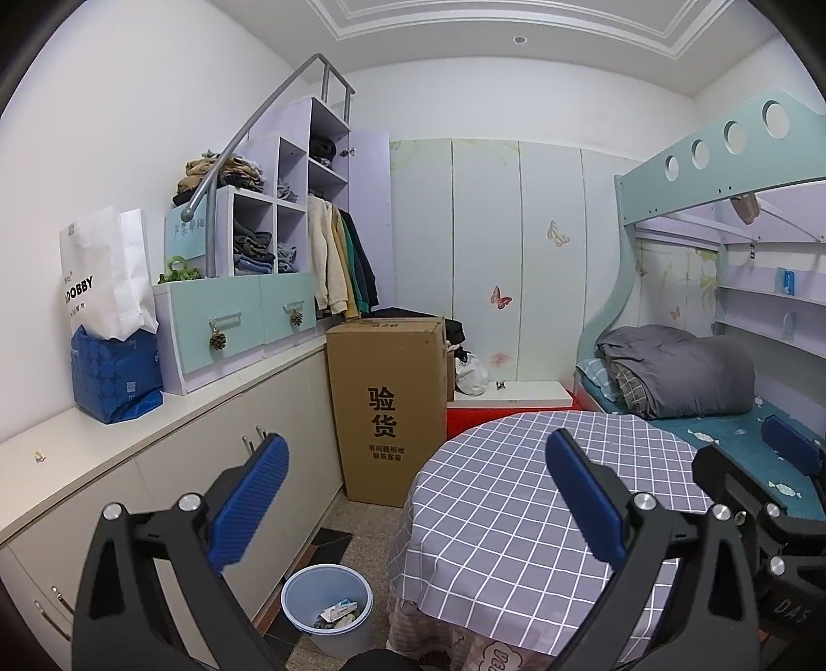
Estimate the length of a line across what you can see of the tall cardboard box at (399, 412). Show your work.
Actual size ~ 46.6 cm
Edge pixels: (334, 414), (445, 411)
Size in pixels = sqrt((445 - 334)**2 + (414 - 411)**2) = 111 px
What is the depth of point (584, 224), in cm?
160.7
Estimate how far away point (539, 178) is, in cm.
160.0
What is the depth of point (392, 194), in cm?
175.7
